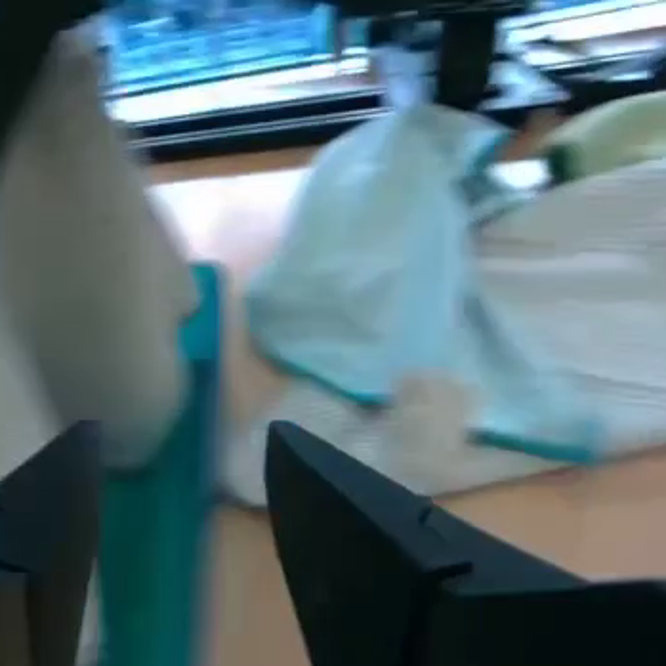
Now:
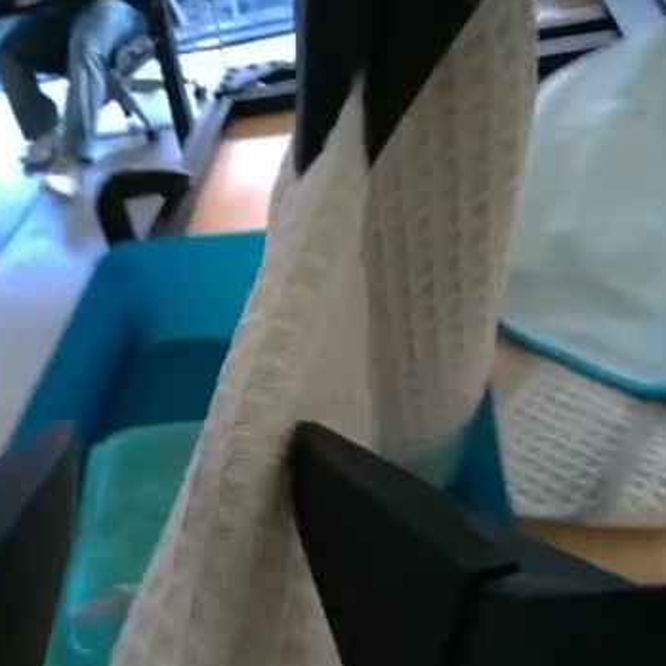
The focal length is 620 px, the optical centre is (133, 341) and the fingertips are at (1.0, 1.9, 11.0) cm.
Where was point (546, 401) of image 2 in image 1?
[296, 412]
